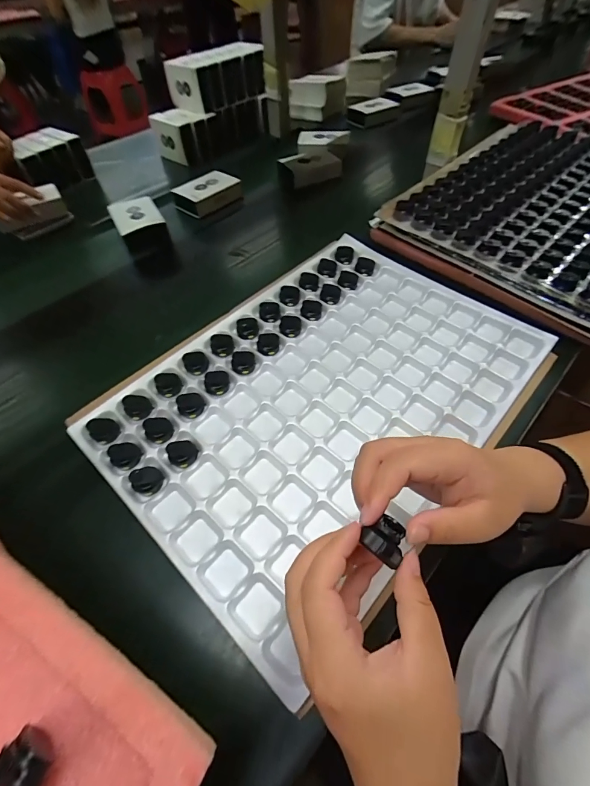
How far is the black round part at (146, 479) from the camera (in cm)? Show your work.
Edges: (128, 477), (165, 477)
Actual size ≈ 3.9 cm
Apparent size = 165 - 128 = 37 px
Focal length ≈ 360 px
Distance from the camera = focal length * actual size / apparent size = 360 * 3.9 / 37 = 37.9 cm
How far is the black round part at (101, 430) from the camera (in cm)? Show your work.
Edges: (86, 429), (120, 429)
Actual size ≈ 4.0 cm
Apparent size = 120 - 86 = 34 px
Distance from the camera = focal length * actual size / apparent size = 360 * 4.0 / 34 = 42.4 cm
